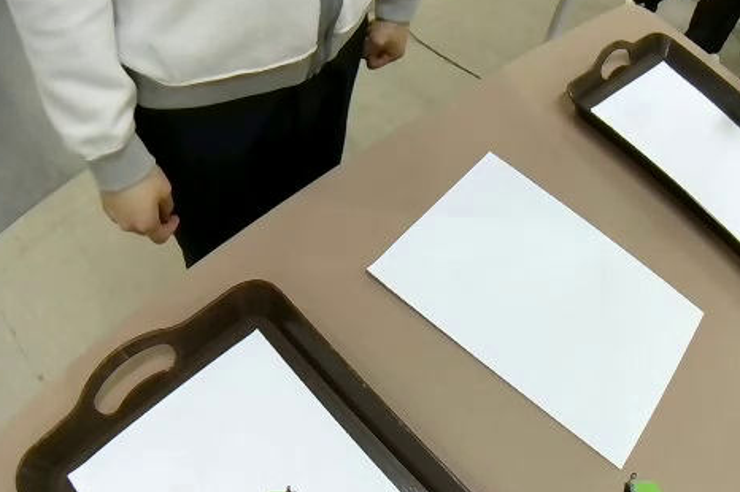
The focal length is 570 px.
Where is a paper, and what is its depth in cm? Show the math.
Location: (513, 275)
Endpoints: (430, 209), (663, 393)
Span in the image = sqrt((663 - 430)**2 + (393 - 209)**2) = 297 px
Actual span ~ 29.6 cm
Distance = focal length * actual span / span in the image = 570 * 29.6 / 297 = 56.8 cm
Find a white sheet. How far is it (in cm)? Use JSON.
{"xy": [661, 113], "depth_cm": 70.7}
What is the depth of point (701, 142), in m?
0.701
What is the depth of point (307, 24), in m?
0.547
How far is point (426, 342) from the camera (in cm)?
51.1
